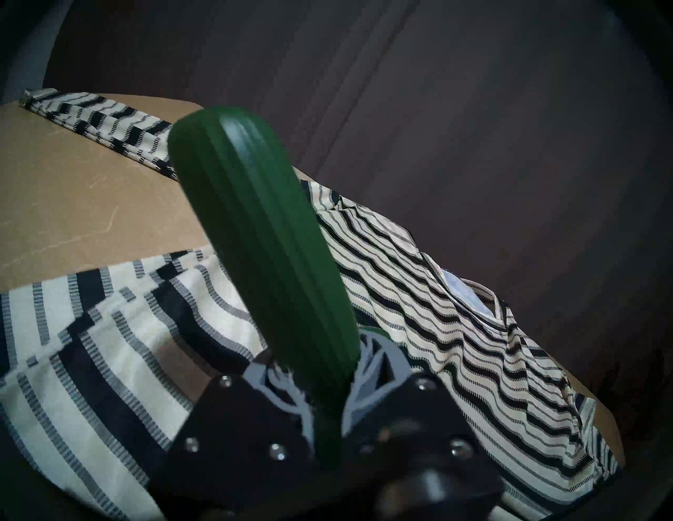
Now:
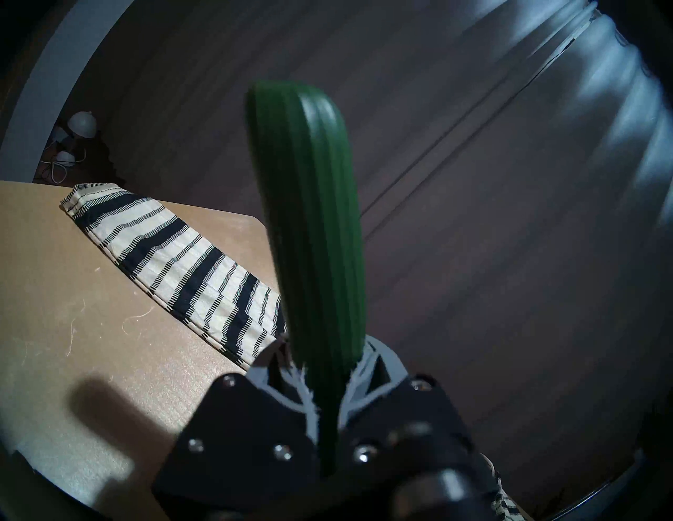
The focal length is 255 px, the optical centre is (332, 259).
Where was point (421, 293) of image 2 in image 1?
[413, 162]
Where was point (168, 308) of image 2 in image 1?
[74, 129]
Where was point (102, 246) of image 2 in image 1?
[39, 111]
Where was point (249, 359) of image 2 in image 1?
[134, 149]
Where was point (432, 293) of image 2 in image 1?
[425, 159]
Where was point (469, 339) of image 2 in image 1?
[476, 199]
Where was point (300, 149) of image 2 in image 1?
moved
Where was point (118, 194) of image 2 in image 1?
[55, 92]
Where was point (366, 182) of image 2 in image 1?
[328, 61]
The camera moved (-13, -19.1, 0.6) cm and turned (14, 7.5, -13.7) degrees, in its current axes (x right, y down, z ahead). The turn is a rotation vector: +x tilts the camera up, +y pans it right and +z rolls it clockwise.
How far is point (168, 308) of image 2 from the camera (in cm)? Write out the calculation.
Same point in image 1: (74, 129)
Lens distortion: too large to triangulate
Depth by eye ≈ 19.6 cm
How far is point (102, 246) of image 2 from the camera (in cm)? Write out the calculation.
Same point in image 1: (39, 111)
Lens distortion: too large to triangulate
Depth by eye ≈ 17.9 cm
